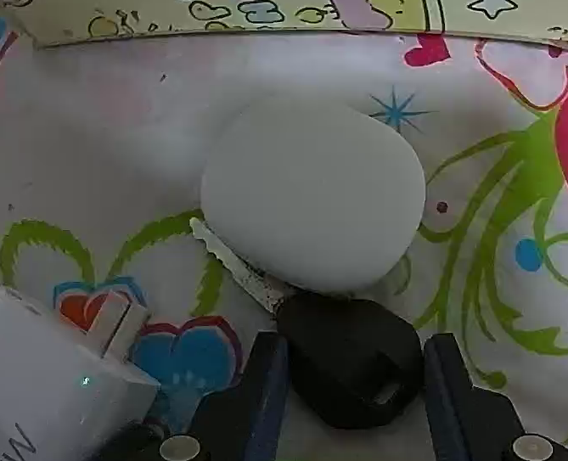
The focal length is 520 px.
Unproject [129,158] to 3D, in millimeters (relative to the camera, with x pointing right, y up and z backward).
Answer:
(-47, 22, -154)

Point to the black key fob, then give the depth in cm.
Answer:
(351, 358), 11.8 cm

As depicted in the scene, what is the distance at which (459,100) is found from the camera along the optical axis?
14.4 centimetres

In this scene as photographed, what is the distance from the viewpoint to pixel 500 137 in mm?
139

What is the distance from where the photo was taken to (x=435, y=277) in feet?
0.425

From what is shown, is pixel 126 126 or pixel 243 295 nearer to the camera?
pixel 243 295

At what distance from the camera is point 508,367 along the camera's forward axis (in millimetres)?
119

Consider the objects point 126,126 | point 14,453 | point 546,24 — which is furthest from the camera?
point 126,126

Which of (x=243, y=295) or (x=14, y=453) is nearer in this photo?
(x=14, y=453)

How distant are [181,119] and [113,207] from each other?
33mm

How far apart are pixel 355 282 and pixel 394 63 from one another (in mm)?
73

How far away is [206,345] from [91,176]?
0.212ft

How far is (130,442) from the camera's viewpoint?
0.370ft

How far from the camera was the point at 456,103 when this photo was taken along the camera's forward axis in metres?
0.144

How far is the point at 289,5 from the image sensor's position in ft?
0.461

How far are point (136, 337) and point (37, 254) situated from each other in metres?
0.045

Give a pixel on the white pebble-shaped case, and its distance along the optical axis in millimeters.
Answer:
(312, 200), 123 millimeters

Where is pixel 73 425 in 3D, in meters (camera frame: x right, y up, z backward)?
(-0.048, -0.044, -0.106)

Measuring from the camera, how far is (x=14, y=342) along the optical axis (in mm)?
112
